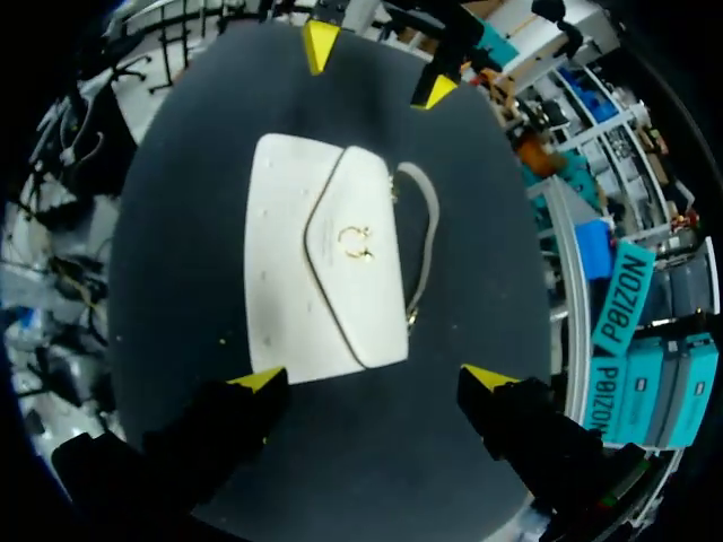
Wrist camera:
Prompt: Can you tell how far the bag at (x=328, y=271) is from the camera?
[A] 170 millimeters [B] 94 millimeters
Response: A

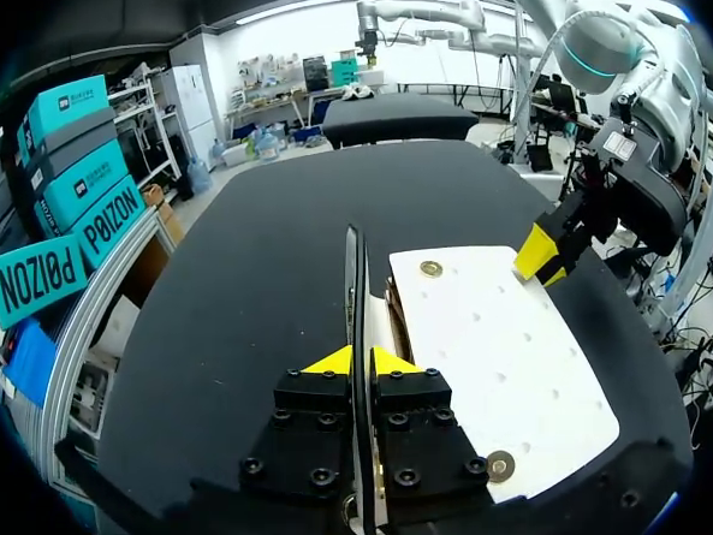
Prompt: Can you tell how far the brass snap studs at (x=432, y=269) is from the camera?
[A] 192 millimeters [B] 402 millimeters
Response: A

